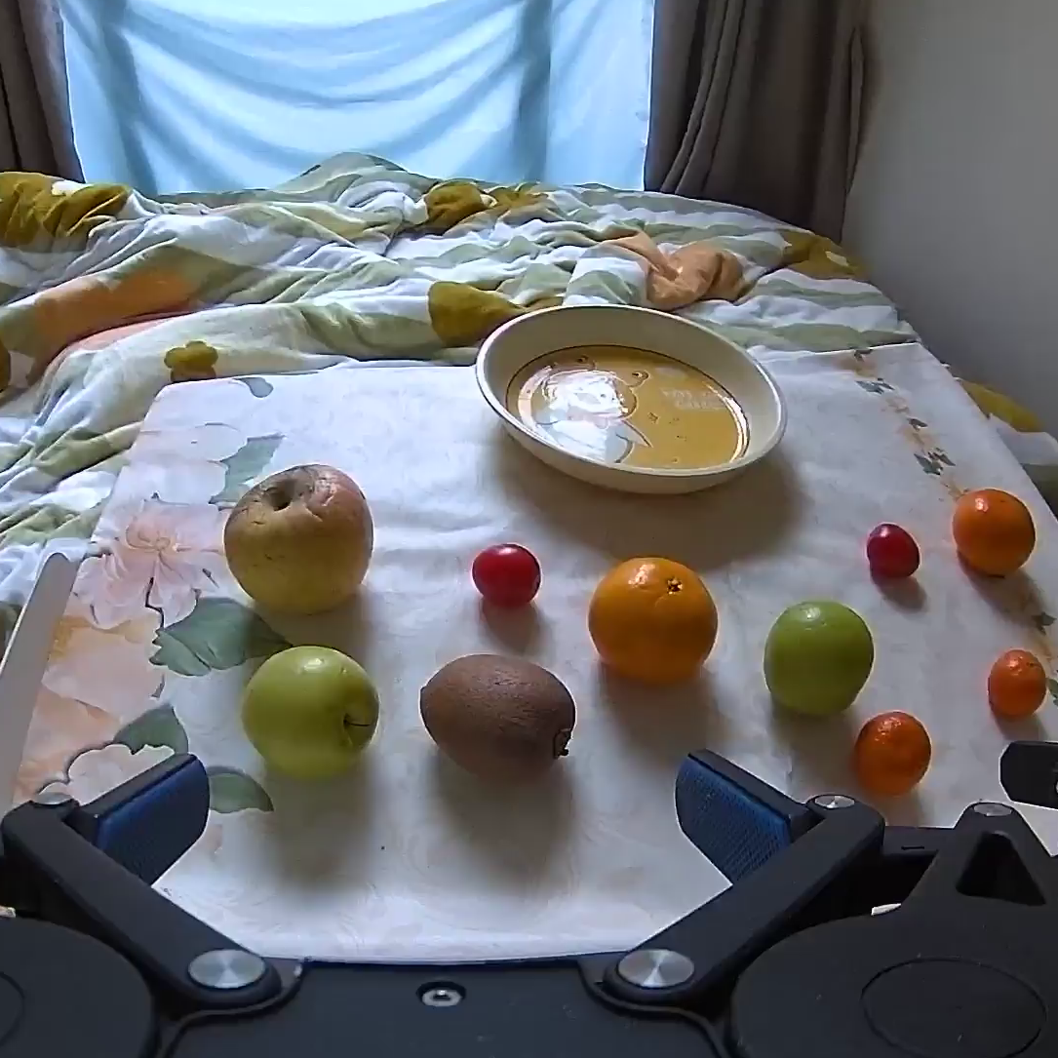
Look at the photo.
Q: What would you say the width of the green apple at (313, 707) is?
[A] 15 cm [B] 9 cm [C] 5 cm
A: C
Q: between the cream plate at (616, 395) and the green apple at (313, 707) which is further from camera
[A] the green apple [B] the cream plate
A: B
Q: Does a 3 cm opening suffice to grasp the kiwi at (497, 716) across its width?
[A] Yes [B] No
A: B
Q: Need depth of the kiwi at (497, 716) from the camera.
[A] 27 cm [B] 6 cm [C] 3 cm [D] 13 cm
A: A
